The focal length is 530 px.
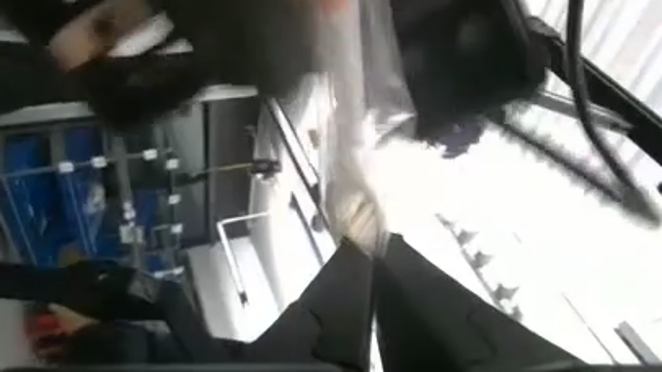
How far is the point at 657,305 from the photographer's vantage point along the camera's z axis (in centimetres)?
213.0

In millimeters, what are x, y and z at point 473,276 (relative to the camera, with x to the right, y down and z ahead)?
(650, 410, 2433)

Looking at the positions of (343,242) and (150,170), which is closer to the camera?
(343,242)

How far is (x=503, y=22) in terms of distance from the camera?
0.492 feet

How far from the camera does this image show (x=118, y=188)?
5207mm

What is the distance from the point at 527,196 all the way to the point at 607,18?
0.812 m

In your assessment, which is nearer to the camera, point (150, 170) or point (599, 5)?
point (599, 5)

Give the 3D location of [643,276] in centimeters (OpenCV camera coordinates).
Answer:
(126.1, 36.4, 214.6)

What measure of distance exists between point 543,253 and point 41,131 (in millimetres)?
4456

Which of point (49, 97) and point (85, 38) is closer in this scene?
point (85, 38)

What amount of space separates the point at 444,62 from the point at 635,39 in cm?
167.5

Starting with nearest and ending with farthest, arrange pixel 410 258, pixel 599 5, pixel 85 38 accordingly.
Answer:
pixel 410 258 < pixel 85 38 < pixel 599 5

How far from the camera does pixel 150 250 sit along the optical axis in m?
5.790

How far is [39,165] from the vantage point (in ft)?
15.049

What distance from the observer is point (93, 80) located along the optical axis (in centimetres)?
13.9

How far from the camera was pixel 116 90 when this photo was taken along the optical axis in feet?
0.462

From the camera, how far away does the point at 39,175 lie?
15.152 ft

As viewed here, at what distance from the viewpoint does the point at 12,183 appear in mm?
4491

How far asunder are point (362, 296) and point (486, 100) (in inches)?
3.97

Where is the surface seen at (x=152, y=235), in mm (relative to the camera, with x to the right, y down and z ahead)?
(-1930, 533, 5709)

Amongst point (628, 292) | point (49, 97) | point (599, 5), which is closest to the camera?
point (49, 97)

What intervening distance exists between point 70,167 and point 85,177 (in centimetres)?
22.4

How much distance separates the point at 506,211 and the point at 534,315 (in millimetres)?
445
